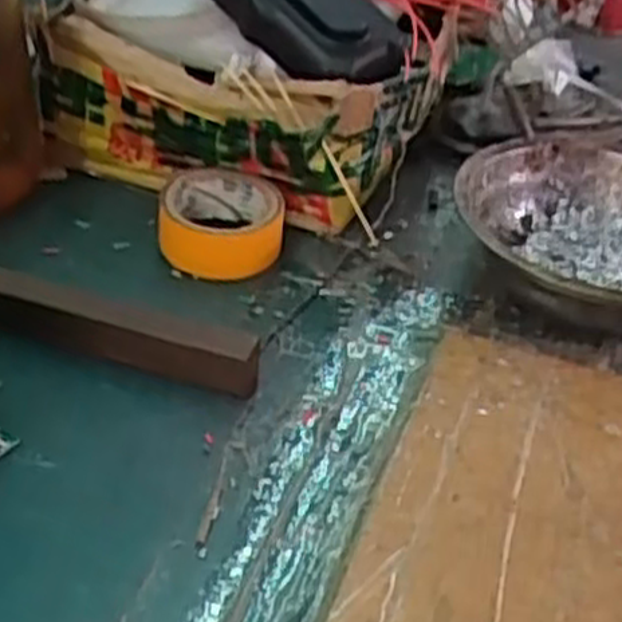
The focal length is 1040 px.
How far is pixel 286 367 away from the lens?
40.9 cm

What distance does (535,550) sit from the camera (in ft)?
1.114

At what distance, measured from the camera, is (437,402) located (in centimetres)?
39.2

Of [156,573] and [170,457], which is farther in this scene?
[170,457]

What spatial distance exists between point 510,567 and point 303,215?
0.210 metres

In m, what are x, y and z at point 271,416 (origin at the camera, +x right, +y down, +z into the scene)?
(-0.015, 0.039, 0.386)

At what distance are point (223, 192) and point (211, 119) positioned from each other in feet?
0.107

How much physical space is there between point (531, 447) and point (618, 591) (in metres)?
0.067

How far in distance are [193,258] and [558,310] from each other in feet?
0.505

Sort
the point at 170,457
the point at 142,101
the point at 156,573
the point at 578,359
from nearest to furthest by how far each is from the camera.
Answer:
the point at 156,573 → the point at 170,457 → the point at 578,359 → the point at 142,101

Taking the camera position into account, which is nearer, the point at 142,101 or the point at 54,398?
the point at 54,398

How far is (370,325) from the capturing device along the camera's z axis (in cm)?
43.3

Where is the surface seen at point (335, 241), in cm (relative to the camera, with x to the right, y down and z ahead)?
(1.2, -3.2, 48.7)

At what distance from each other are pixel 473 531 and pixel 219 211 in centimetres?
20.9

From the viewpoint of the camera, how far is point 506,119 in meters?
0.558

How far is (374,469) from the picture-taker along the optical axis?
366mm

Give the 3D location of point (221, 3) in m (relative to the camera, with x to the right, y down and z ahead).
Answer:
(-0.040, -0.139, 0.482)

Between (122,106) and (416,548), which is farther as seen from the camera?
(122,106)

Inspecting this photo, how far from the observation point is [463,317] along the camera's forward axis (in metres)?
0.443

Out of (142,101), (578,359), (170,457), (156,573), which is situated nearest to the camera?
(156,573)

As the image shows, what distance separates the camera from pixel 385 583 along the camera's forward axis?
0.322 metres

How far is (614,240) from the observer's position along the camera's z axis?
48.4cm

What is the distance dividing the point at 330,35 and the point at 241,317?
130mm
